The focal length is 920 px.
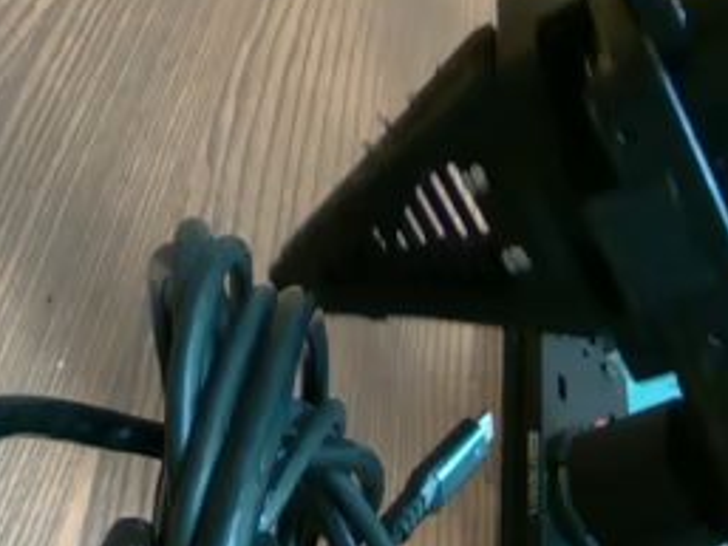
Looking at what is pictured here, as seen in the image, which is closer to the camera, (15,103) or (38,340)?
(38,340)

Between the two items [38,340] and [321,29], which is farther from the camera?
[321,29]

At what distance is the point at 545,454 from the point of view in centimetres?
45.1

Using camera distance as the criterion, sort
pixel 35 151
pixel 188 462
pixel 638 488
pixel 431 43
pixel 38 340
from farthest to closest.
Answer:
pixel 431 43
pixel 638 488
pixel 35 151
pixel 38 340
pixel 188 462

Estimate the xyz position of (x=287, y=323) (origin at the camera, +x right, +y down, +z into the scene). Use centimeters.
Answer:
(-0.9, 0.6, 10.3)

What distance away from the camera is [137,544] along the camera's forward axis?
0.084 m

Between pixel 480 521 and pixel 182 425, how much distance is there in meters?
0.368

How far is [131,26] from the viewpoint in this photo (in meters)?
0.423

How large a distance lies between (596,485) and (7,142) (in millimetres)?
283

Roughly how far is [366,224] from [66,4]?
0.247 meters

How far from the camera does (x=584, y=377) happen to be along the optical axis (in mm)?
506

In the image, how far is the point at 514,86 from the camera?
193 millimetres

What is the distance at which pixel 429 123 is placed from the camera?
0.206m

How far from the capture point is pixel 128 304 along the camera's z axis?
348mm

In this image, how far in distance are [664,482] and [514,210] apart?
0.746ft

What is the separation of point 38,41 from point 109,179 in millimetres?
70

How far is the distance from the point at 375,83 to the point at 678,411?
262 mm

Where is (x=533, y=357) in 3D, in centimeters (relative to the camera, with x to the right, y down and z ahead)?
(8.5, 4.3, 49.3)

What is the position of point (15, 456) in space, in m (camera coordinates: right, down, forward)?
(-0.113, 0.060, 0.287)

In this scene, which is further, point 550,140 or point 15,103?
point 15,103

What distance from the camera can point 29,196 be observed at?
33.7 cm

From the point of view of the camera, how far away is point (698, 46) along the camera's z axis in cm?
18.9

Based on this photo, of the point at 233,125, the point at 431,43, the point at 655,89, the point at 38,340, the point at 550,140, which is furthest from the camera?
the point at 431,43
